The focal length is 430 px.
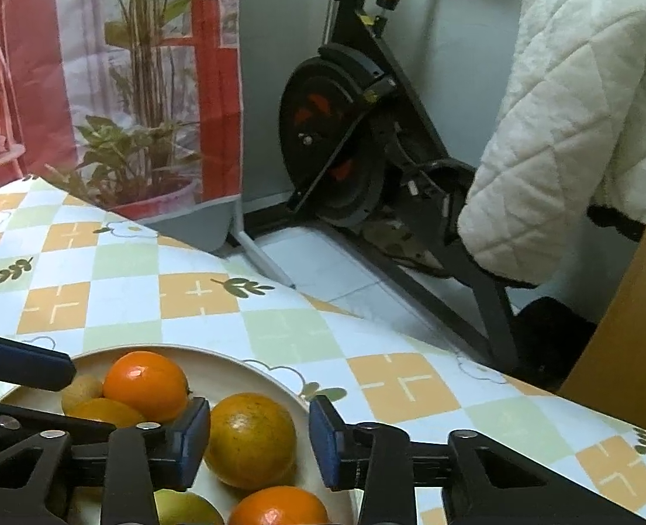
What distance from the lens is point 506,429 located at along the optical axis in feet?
0.750

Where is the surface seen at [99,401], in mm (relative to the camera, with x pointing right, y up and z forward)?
(-96, -60, 164)

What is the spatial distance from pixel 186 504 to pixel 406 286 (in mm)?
1006

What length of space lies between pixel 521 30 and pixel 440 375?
535 millimetres

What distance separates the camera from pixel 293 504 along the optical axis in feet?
0.475

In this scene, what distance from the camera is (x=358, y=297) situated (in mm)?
1111

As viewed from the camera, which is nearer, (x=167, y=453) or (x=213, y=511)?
(x=167, y=453)

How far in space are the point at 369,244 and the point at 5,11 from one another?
1.080 meters

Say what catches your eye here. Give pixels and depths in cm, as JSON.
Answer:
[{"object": "shallow beige plate", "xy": [232, 377], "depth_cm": 21.6}]

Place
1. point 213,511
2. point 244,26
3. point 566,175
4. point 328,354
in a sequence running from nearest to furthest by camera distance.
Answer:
point 213,511, point 328,354, point 566,175, point 244,26

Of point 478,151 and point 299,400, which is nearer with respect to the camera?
point 299,400

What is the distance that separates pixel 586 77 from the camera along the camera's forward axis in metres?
0.397

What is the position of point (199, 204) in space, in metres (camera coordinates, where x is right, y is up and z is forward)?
(-0.300, 0.146, 1.035)

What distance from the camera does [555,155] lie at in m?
0.457

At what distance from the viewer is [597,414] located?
0.252 m

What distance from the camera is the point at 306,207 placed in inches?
51.84

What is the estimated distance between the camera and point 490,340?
88.7 centimetres

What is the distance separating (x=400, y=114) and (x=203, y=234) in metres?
0.582
